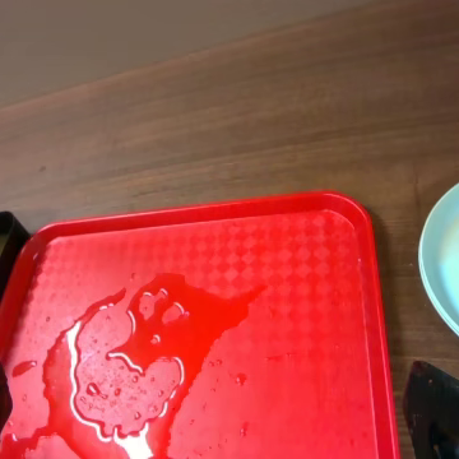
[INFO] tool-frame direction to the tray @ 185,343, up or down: Down
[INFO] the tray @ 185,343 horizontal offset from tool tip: Left by 0.020 m
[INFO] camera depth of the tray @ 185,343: 0.390 m
